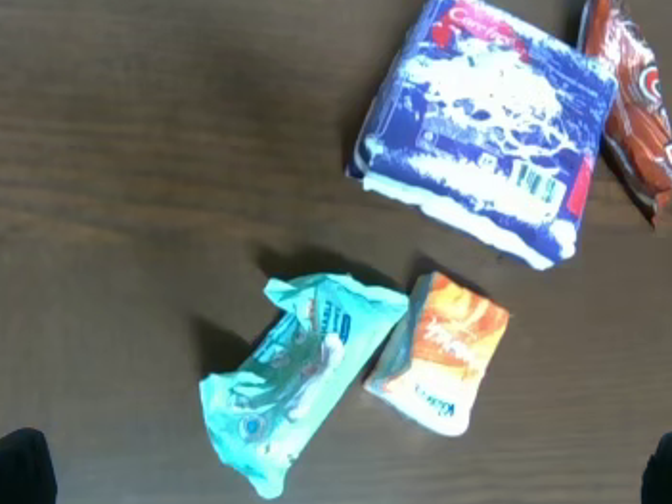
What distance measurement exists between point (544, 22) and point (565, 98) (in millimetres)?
117

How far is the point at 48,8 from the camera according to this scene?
363mm

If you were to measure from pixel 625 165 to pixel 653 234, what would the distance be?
0.053 metres

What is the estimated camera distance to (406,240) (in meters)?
0.371

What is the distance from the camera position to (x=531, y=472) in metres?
0.350

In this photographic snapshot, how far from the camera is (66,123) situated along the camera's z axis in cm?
34.8

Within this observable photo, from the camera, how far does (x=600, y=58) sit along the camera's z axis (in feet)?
1.299

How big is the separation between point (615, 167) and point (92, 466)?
1.194ft

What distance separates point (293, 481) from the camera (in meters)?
0.324

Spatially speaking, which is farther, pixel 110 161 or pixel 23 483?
pixel 110 161

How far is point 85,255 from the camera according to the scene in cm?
33.2

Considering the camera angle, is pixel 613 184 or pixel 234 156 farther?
pixel 613 184

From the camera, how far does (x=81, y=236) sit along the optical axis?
0.334m

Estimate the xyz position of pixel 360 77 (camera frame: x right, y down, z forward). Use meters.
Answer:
(0.016, -0.110, 0.393)

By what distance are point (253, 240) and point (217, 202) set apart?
3.0 cm

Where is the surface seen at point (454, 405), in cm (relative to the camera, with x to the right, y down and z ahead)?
(6.1, 7.9, 32.0)

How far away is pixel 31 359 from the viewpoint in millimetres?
314

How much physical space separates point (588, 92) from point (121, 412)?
311 mm

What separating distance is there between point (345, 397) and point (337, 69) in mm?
201

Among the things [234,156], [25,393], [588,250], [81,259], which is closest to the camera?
[25,393]

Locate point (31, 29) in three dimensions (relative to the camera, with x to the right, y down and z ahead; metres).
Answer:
(-0.176, -0.128, 0.358)

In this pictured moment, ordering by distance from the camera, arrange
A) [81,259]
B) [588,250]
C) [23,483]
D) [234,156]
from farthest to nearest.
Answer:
[588,250] > [234,156] > [81,259] > [23,483]
